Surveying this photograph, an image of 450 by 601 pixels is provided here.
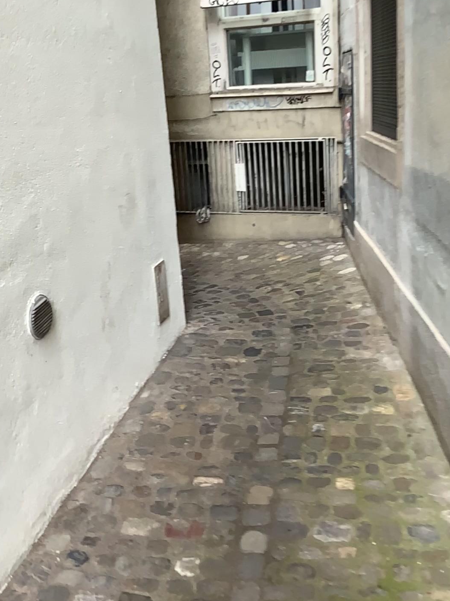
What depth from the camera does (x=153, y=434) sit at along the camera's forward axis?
111 inches

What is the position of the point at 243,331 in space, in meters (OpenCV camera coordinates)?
(0.10, 0.17, 3.73)

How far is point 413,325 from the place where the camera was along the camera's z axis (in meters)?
2.91

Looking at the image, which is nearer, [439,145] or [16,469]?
[16,469]

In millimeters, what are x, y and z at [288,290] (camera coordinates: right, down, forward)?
(403, -65, 4313)

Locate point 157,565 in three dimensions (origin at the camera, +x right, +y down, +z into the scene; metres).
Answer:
(-0.21, 0.81, 2.16)

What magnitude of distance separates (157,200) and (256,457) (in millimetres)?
1384

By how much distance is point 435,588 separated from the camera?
196 cm

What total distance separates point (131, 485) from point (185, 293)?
2.02 m

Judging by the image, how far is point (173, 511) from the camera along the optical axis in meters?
2.38

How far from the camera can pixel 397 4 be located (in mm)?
2791

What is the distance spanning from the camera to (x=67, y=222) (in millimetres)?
2457

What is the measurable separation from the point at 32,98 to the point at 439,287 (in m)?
1.56

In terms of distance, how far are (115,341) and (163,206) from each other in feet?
2.89

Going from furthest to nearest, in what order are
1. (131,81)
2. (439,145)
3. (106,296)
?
1. (131,81)
2. (106,296)
3. (439,145)

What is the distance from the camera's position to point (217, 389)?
3.13 metres

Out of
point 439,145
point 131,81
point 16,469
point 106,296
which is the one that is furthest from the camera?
point 131,81

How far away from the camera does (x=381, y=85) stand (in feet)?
12.1

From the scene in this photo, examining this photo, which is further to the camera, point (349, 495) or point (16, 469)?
point (349, 495)

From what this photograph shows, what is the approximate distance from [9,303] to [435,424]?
162 centimetres

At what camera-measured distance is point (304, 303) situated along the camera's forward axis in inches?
160

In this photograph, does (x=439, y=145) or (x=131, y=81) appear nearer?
(x=439, y=145)

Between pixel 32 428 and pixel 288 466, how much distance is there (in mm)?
929
